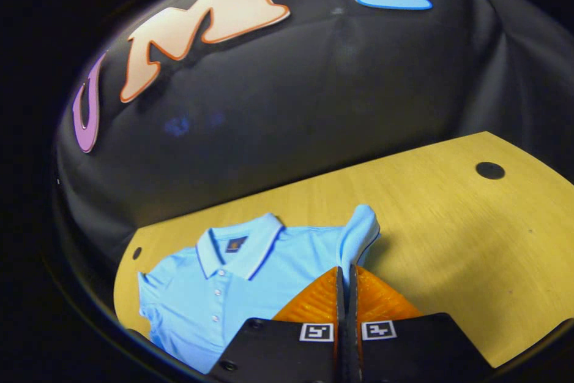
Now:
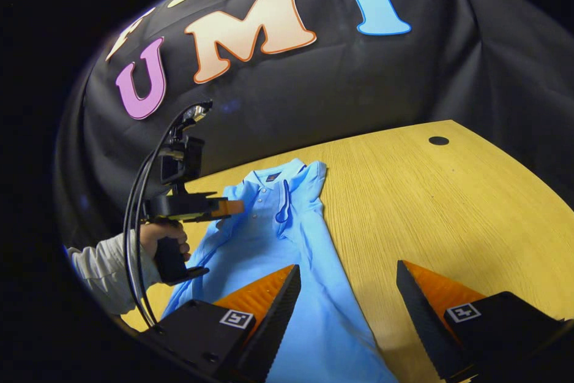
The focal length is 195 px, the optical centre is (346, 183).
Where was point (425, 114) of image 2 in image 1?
[454, 126]
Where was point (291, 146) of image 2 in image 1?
[261, 184]
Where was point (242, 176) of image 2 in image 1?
[198, 234]
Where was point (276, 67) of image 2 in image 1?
[225, 62]
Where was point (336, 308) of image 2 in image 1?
out of view
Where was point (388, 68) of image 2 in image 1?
[406, 55]
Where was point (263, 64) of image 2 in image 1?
[205, 59]
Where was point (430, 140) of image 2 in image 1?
[477, 168]
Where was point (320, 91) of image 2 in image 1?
[297, 94]
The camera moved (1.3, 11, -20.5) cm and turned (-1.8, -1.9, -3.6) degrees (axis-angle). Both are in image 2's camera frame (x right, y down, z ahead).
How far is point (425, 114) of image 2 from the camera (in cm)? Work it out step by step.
In image 1: (454, 126)
Lens distortion: too large to triangulate
Estimated depth ≈ 58.3 cm
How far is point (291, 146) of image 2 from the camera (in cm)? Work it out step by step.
In image 1: (261, 184)
Lens distortion: too large to triangulate
Estimated depth ≈ 56.7 cm
